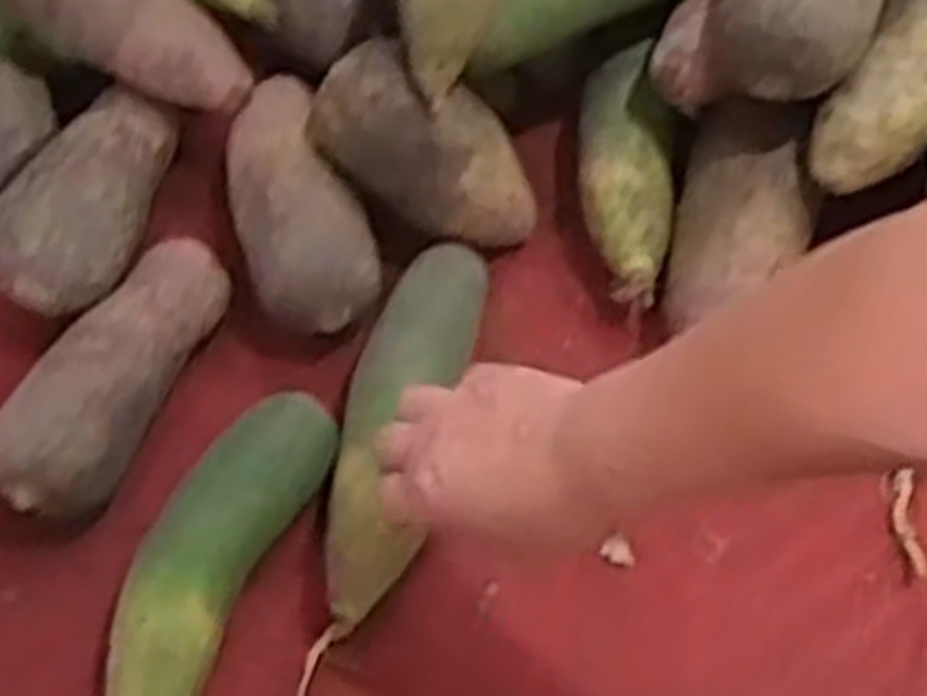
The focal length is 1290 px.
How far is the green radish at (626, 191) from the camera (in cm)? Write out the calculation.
Edge pixels: (646, 39), (641, 310)
True span ≈ 14.8 cm
Span in pixels = sqrt((646 - 641)^2 + (310 - 39)^2) = 271 px
Depth = focal length * true span / span in pixels = 1290 * 14.8 / 271 = 70.5 cm
